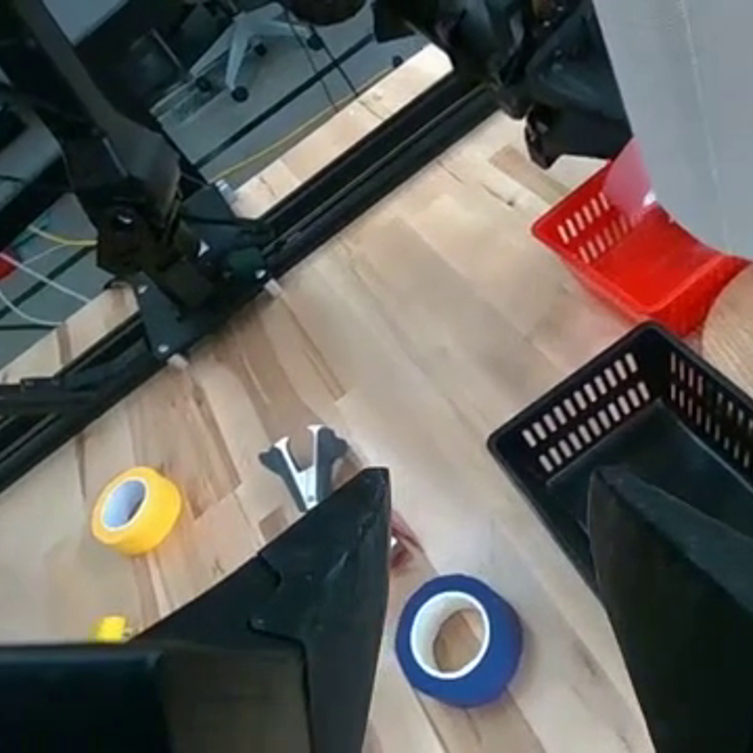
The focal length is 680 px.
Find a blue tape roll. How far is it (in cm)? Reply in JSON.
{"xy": [471, 687], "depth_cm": 32.3}
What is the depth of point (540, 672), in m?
0.335
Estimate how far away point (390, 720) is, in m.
0.352
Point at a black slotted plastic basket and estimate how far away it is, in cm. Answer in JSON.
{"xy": [647, 415], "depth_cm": 38.0}
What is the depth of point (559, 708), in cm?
32.3
